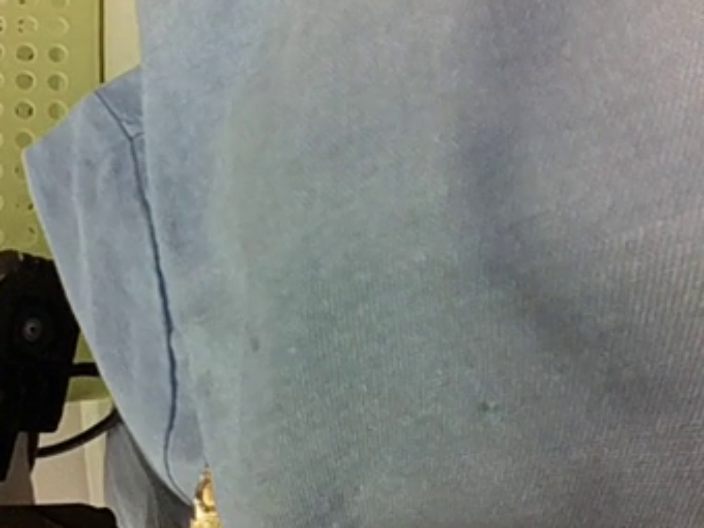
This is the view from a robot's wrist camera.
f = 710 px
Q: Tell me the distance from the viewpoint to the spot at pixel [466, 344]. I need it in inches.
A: 3.2 inches
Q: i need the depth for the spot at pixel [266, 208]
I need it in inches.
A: 4.2 inches
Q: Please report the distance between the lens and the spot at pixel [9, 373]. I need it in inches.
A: 7.6 inches
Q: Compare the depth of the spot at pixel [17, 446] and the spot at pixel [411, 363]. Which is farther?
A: the spot at pixel [17, 446]
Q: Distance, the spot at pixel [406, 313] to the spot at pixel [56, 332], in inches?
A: 6.1 inches
